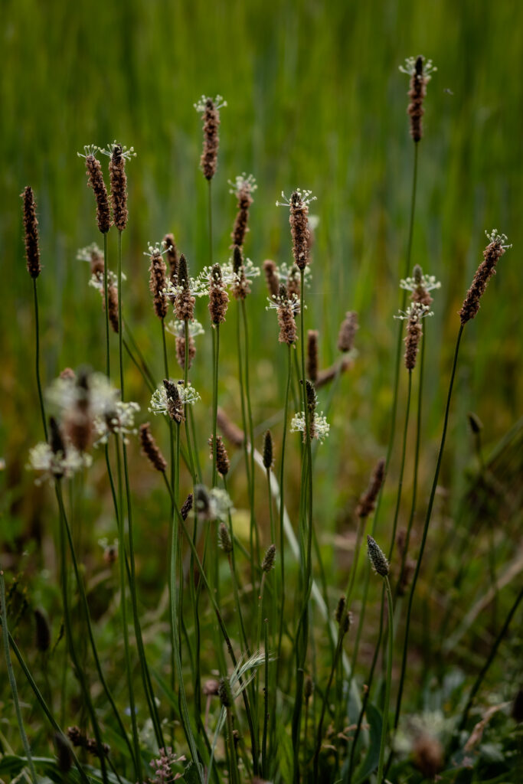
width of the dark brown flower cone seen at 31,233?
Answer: 6 millimetres.
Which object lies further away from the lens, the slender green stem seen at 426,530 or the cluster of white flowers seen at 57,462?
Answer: The slender green stem.
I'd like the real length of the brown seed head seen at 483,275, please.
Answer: 41 millimetres.
